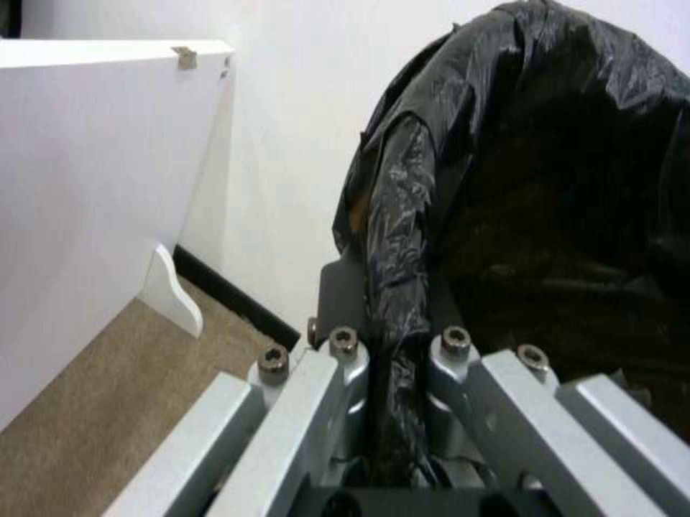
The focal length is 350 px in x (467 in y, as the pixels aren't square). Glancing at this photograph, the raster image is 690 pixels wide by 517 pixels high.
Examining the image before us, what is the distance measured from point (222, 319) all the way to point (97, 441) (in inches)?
12.64

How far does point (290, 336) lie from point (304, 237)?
0.207m

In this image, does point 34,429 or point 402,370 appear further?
point 34,429

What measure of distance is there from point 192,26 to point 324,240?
0.382 metres

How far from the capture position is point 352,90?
610 millimetres

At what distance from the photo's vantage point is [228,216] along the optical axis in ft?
2.514

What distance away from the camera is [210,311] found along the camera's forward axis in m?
0.808

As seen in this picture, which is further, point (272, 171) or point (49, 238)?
point (272, 171)

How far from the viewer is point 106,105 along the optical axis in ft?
1.283

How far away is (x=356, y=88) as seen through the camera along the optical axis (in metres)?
0.609

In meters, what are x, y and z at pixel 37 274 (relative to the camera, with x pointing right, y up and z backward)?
(-0.369, -0.015, -0.415)

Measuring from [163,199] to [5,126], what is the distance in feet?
1.148

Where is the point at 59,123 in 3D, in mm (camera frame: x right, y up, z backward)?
(-282, 100, -342)

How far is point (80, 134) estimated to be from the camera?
37.7cm

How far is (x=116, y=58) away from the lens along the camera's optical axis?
0.376 meters

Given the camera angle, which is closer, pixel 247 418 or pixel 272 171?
pixel 247 418

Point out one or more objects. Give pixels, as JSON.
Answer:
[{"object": "trash bin", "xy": [517, 180]}]

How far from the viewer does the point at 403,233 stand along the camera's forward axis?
0.360 feet
